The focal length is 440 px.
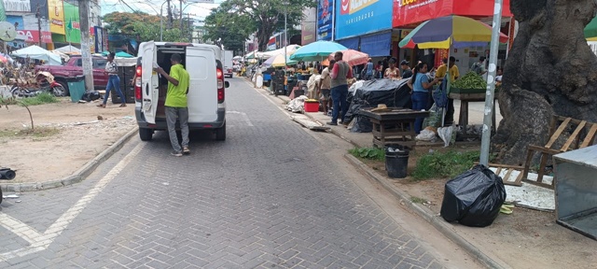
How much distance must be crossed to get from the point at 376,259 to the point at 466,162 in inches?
144

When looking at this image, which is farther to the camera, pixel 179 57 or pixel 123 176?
pixel 179 57

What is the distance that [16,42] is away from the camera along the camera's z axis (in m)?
40.5

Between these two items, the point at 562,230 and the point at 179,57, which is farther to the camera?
the point at 179,57

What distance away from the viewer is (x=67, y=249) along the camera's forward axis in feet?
13.6

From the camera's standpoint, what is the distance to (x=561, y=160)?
463 cm

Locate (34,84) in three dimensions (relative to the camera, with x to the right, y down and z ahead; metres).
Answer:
(-11.07, -2.10, 18.61)

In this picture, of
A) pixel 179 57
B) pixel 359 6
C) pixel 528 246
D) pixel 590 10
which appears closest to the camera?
pixel 528 246

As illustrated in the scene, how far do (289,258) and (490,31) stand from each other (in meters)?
8.36

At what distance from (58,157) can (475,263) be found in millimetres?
6802

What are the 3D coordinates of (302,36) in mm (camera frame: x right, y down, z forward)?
(383, -8890, 40406)

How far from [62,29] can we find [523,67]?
168 feet

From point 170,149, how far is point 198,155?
808mm

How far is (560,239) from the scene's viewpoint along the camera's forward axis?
4465 mm

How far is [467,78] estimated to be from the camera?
9.37 metres

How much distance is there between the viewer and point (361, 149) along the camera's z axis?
8.56 m

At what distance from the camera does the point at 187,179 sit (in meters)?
6.70

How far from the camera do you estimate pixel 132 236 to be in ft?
14.7

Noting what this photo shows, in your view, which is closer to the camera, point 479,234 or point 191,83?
point 479,234

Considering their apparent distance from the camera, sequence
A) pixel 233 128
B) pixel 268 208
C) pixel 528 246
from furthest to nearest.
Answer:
pixel 233 128 > pixel 268 208 > pixel 528 246

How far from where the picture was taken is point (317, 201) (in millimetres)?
5859

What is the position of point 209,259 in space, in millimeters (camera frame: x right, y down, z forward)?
(-809, 1131, 4023)

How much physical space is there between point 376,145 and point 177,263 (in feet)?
18.4
